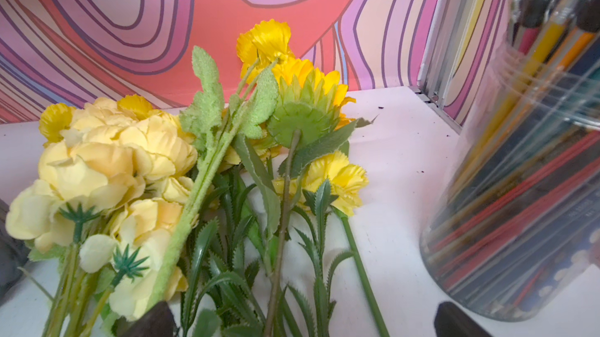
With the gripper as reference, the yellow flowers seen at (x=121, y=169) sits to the left.
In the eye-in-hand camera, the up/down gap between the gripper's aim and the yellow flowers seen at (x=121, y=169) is 0.7 cm up.
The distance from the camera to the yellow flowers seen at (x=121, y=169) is 16.8 cm.
